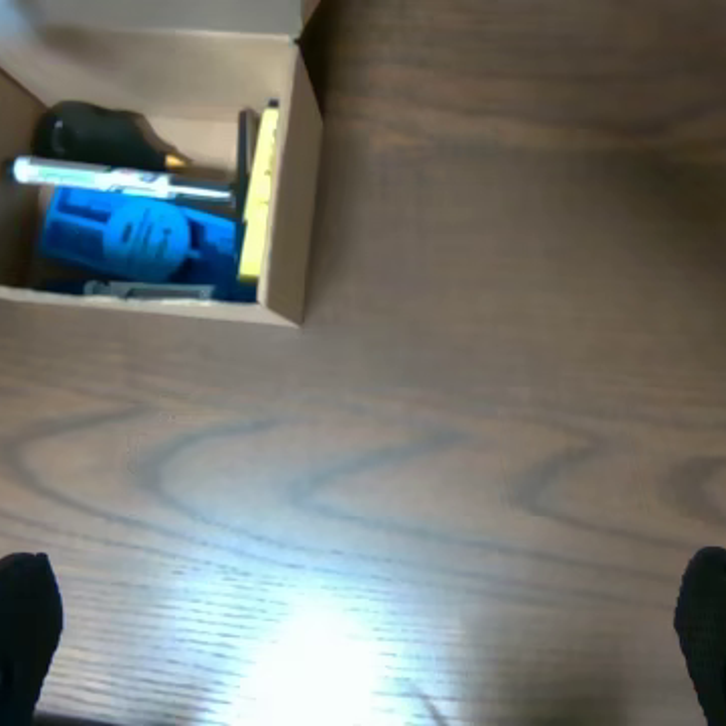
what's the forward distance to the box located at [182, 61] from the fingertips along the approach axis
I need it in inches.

Estimated 12.4 in.

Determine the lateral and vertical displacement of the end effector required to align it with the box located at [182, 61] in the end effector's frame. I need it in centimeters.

Move the gripper 10.0 cm left and 7.2 cm up.

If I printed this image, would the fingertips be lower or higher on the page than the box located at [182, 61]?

In the image, the fingertips appear lower than the box located at [182, 61].

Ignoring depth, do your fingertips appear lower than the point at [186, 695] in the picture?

No.

